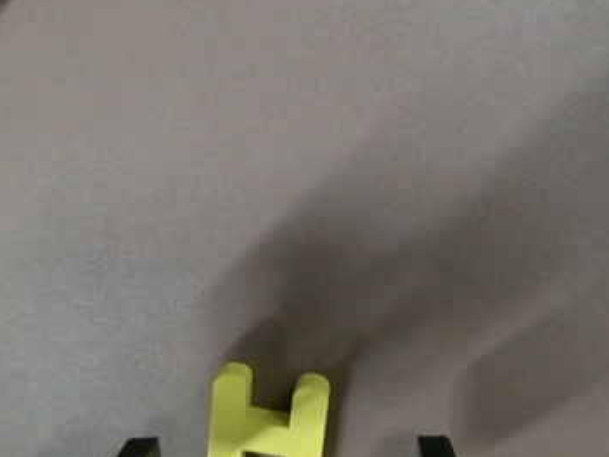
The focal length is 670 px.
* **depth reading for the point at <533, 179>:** 155 mm
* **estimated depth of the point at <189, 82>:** 163 mm
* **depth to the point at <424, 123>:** 156 mm
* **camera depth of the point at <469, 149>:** 156 mm
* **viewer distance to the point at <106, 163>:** 170 mm
